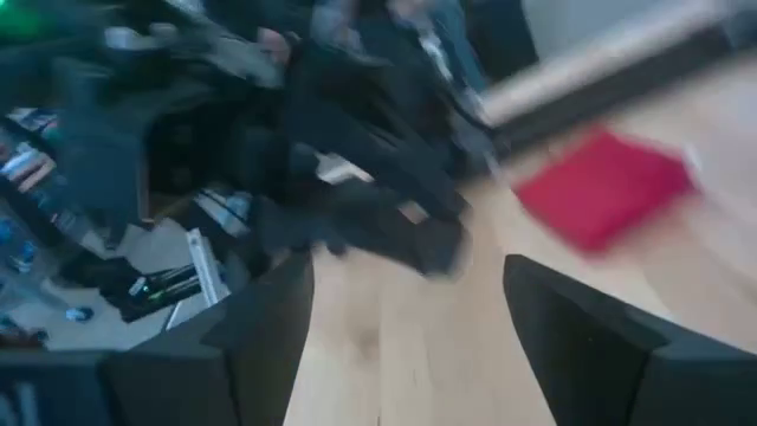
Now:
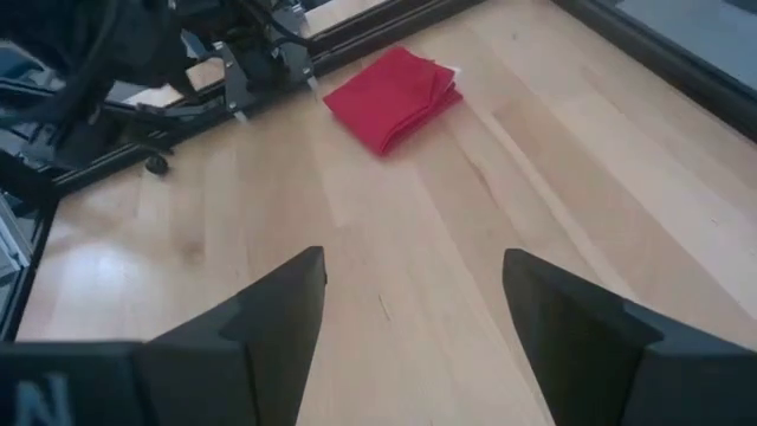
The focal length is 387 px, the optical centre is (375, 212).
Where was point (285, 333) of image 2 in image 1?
on the gripper
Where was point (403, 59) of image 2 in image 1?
[612, 149]
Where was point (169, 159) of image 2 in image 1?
[347, 242]
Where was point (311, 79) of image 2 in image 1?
[494, 166]
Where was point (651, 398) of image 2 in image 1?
on the gripper
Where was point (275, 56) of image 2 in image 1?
[456, 144]
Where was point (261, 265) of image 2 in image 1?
[444, 373]
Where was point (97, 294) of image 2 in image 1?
hidden
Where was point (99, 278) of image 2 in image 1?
hidden
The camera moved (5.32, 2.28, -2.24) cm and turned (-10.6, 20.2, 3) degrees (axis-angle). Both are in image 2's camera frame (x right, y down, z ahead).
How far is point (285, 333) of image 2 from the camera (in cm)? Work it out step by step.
Match in image 1: it moves with the camera, so can't triangulate
Depth by eye ≈ 8.2 cm
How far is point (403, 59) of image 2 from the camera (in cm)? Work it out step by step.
Match in image 1: (612, 149)
Lens distortion: small
With the camera's turn undone = (612, 149) rotated by (10.6, -20.2, -3) degrees = (454, 77)
Parallax in x = 454 - 403 = 51 px
Pixels from centre = 454 - 375 = 79 px
Depth = (focal length * move right - pixels from centre * move ahead) / parallax = (387 * 5.32 - 79 * (-2.24)) / 51 = (2058.84 - (-176.96)) / 51 = 2235.8 / 51 = 43.8 cm
